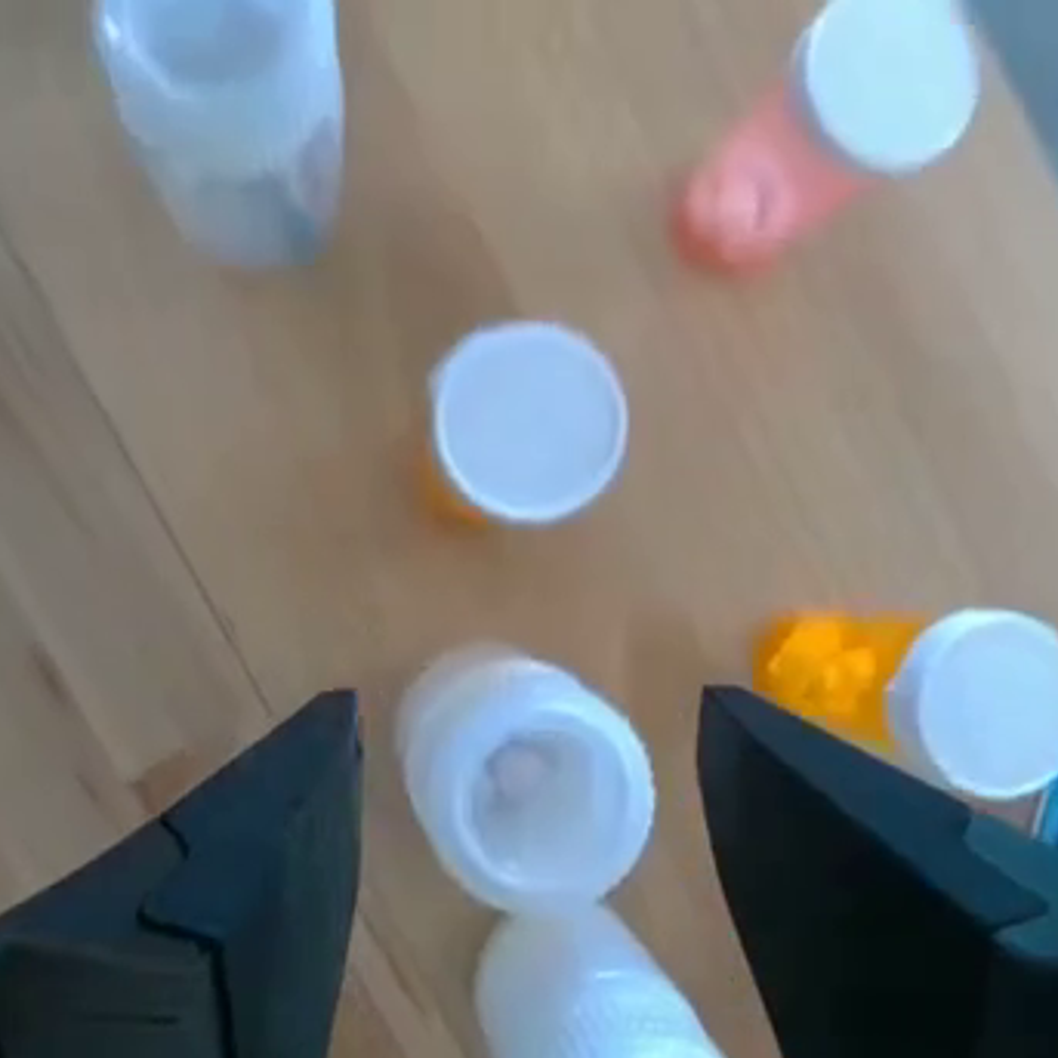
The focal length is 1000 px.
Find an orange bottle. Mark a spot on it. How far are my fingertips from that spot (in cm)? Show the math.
Where the fingertips would meet: pixel (545, 726), depth ≈ 10.9 cm
Orange bottle: pixel (522, 430), depth ≈ 13.0 cm
Ahead = object depth − fingertip depth = 13.0 − 10.9 = 2.1 cm
Right of the fingertips ≈ -0.1 cm
Down from the fingertips ≈ -3.5 cm
Distance = √(ahead² + right² + down²) = √(2.1² + (-0.1)² + (-3.5)²) = 4.1 cm
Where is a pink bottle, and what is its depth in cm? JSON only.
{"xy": [837, 124], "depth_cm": 14.6}
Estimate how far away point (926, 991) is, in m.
0.07
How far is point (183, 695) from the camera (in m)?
0.33
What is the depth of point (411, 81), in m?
0.19
